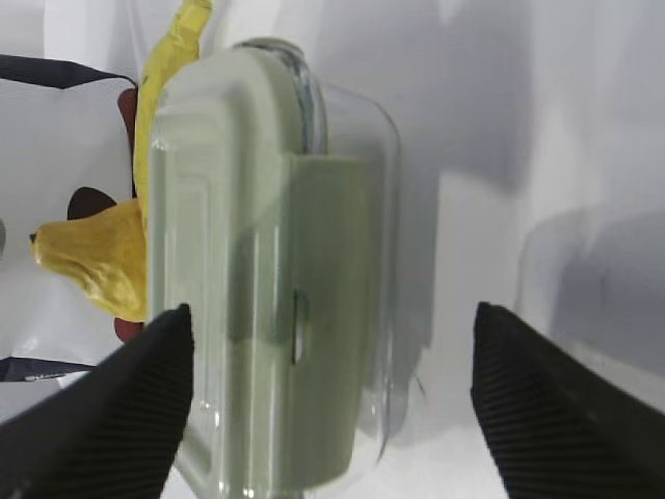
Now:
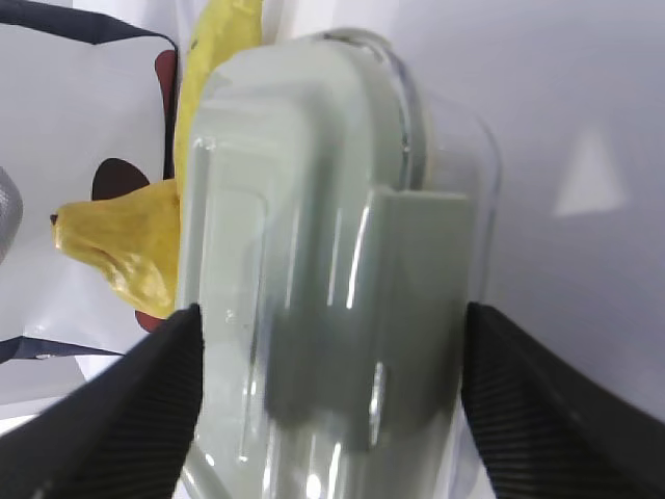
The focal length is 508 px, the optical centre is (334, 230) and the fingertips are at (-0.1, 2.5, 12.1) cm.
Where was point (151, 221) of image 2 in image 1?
[118, 234]
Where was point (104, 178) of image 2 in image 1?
[77, 204]
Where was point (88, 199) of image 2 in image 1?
[64, 220]
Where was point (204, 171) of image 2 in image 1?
[161, 167]
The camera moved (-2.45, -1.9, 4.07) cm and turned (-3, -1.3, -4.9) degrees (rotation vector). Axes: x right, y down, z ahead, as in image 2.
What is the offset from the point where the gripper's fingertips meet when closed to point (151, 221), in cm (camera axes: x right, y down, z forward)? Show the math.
Match in image 1: (118, 234)
Lens distortion: small
With the camera's turn undone = (118, 234) rotated by (3, 1.3, 4.9) degrees = (133, 190)
Disparity in y = 190 − 221 = -31 px
Pixels from centre = 190 − 230 = -40 px
Depth = (focal length × move down − pixels from centre × move ahead) / disparity = (508 × (-1.9) − (-40) × 4.07) / (-31) = (-965.2 − (-162.8)) / (-31) = -802.4 / (-31) = 25.9 cm
Right of the camera = (x − centre x) × depth / focal length = (151 − 334) × 25.9 / 508 = -9.3 cm
Down from the camera = (y − centre y) × depth / focal length = (221 − 230) × 25.9 / 508 = -0.5 cm
From the fingertips = (right, down, depth) − fingertips = (-9.3, -0.5, 25.9) − (-0.1, 2.5, 12.1) = (-9.2, -3.0, 13.8) cm
Between the fingers? no
